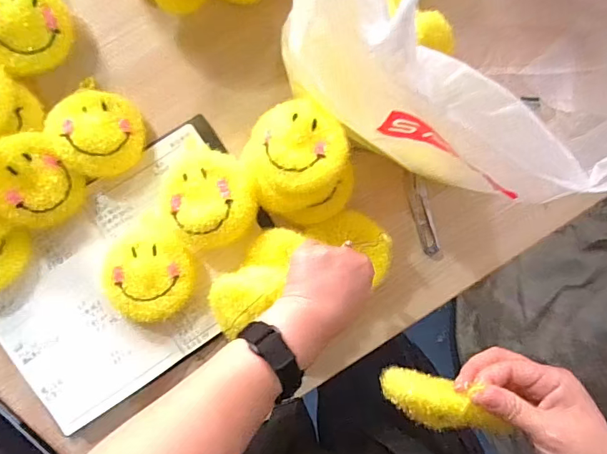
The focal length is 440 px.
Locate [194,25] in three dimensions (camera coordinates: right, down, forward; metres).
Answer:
(-0.142, -0.262, 0.576)

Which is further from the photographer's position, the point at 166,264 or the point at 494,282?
the point at 494,282

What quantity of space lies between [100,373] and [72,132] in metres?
0.29

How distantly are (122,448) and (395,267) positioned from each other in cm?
39.0

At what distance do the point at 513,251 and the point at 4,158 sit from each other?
650 mm

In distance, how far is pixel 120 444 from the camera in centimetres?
30.7

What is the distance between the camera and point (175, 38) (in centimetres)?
58.8

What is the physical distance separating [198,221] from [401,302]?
0.28 meters

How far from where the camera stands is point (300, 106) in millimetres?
493

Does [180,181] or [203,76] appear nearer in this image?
[180,181]

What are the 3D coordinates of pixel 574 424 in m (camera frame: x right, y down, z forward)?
(0.196, 0.143, 0.321)

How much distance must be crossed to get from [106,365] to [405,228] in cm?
41.8

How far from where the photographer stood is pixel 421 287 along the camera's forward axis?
60.2 centimetres

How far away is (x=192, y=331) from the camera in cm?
56.8

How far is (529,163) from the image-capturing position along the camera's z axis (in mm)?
276

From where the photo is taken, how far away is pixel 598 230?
40.66 inches

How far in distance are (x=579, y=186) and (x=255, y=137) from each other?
0.32 m

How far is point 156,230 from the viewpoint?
0.54m

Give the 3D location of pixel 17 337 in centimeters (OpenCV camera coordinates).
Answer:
(-35.2, 13.7, 54.6)

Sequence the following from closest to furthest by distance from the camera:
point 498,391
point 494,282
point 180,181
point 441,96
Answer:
point 441,96
point 498,391
point 180,181
point 494,282

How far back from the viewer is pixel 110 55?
583mm

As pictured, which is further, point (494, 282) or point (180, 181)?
point (494, 282)

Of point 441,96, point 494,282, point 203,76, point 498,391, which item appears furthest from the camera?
point 494,282
